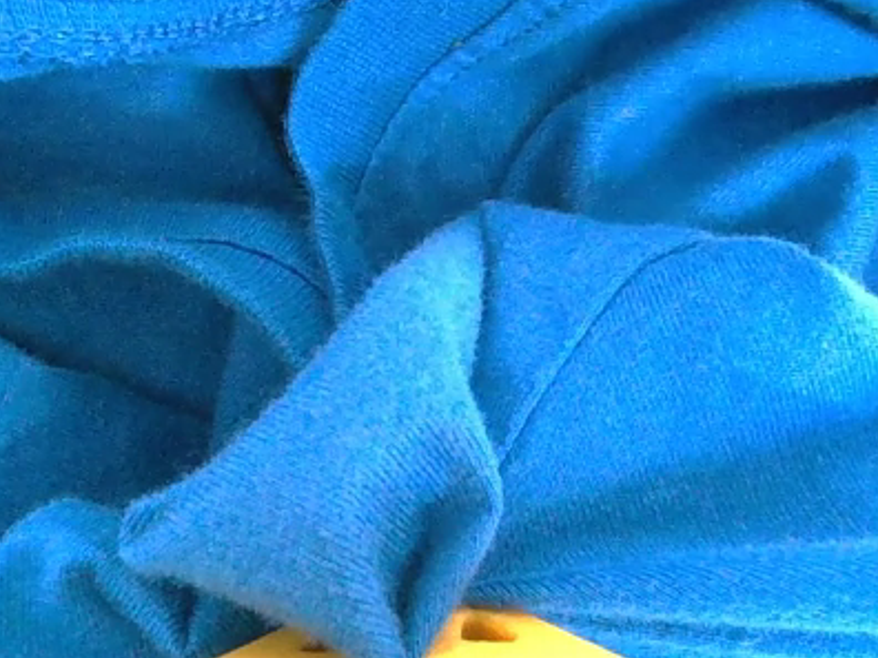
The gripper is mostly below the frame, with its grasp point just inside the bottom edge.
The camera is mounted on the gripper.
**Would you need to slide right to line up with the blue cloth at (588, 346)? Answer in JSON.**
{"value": true}

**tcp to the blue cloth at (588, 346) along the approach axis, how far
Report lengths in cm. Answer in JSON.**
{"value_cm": 0.8}

